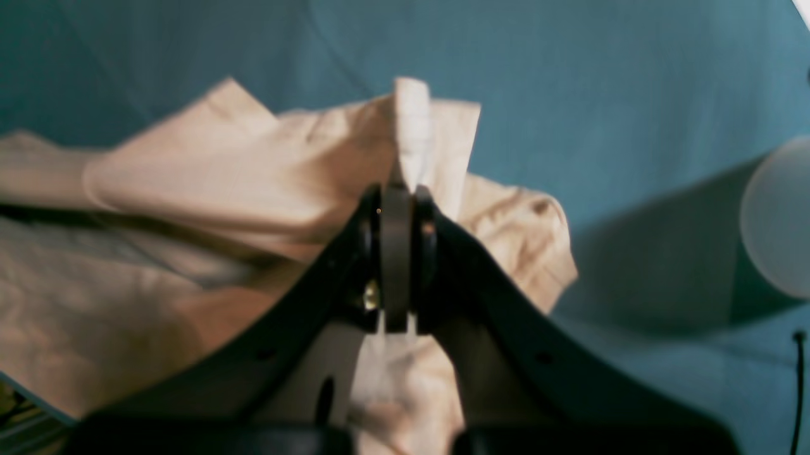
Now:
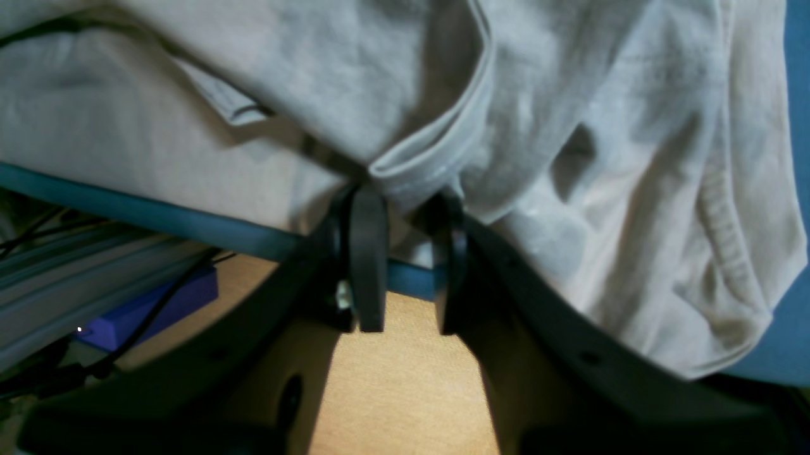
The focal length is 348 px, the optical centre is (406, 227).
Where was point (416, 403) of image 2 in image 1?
out of view
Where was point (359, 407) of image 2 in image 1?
out of view
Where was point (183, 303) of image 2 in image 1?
out of view
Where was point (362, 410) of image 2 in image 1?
out of view
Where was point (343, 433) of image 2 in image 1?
out of view
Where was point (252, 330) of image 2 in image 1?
on the gripper
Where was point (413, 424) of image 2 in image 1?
out of view
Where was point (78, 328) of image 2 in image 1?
out of view
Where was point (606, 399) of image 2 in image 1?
on the gripper
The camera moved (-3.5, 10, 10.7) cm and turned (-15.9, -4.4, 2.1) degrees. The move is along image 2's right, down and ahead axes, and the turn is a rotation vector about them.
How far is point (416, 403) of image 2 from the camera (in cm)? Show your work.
Same point in image 1: out of view, so can't triangulate
Depth ≈ 106.9 cm
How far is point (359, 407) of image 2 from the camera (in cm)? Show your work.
Same point in image 1: out of view, so can't triangulate
Depth ≈ 111.9 cm
